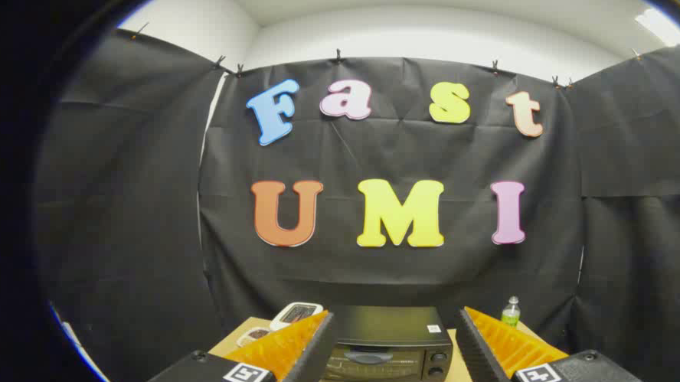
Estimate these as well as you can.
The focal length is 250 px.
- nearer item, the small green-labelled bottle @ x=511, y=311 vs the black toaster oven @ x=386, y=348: black toaster oven
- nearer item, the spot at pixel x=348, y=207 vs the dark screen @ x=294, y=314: dark screen @ x=294, y=314
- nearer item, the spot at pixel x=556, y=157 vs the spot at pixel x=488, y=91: spot at pixel x=556, y=157
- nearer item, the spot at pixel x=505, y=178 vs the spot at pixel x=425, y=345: spot at pixel x=425, y=345
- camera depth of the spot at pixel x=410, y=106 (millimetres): 1057
